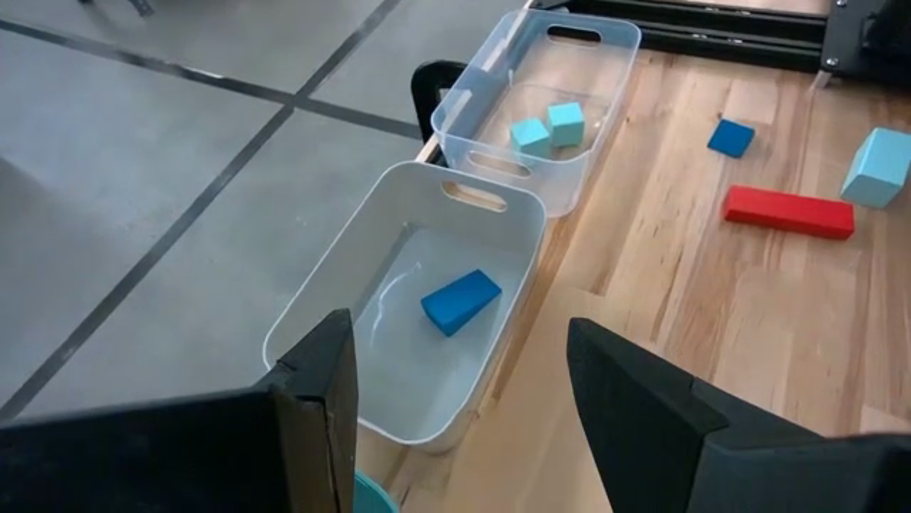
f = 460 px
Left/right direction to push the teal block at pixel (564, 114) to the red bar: right.
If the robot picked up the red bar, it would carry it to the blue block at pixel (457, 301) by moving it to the left in the frame.
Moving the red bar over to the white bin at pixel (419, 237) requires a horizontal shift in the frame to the left.
